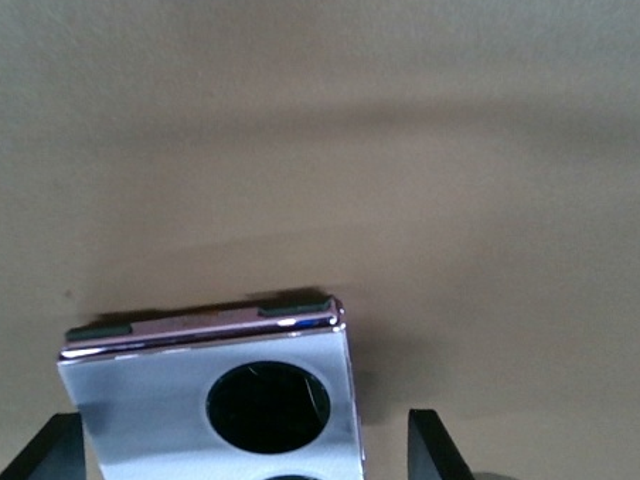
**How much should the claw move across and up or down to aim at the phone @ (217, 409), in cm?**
0.7 centimeters to the left and 1.2 centimeters up, then it's aligned.

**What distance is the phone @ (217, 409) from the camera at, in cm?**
About 14.6 centimeters.

